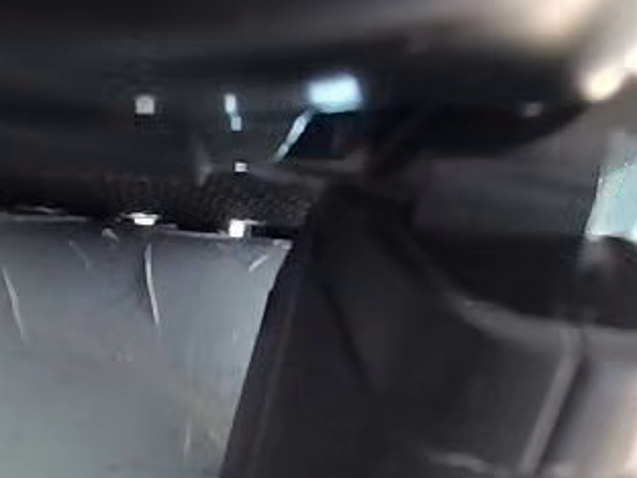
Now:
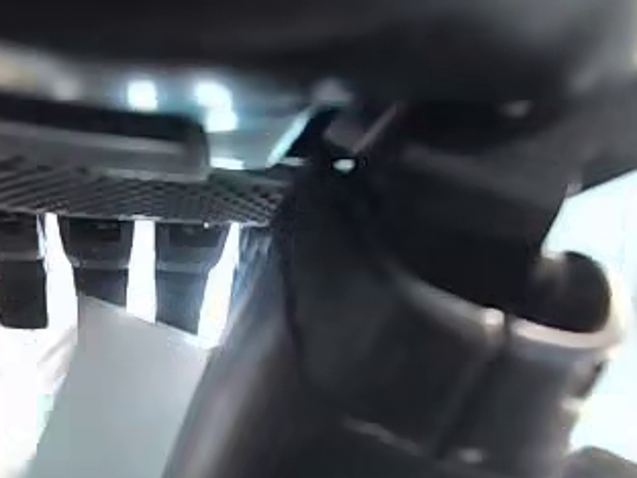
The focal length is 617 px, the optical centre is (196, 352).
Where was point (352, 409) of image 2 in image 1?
on the gripper
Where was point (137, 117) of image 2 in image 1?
on the gripper
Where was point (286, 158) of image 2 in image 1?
on the gripper
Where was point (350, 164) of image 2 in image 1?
on the gripper
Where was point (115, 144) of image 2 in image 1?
on the gripper
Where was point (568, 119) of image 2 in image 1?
on the gripper
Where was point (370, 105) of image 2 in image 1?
on the gripper
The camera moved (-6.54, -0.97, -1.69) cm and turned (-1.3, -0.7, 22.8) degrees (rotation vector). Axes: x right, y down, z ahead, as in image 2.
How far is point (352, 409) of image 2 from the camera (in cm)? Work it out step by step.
Same point in image 1: it moves with the camera, so can't triangulate
Depth by eye ≈ 5.4 cm
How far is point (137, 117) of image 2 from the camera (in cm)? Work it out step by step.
Same point in image 1: it moves with the camera, so can't triangulate
Depth by eye ≈ 5.5 cm
